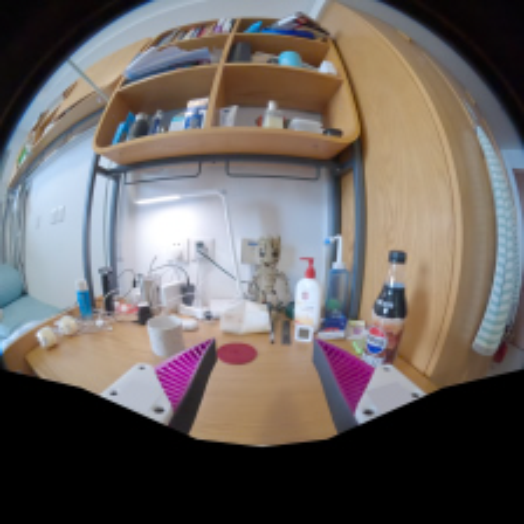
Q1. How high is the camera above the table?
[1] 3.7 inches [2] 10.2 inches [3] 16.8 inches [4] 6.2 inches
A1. [2] 10.2 inches

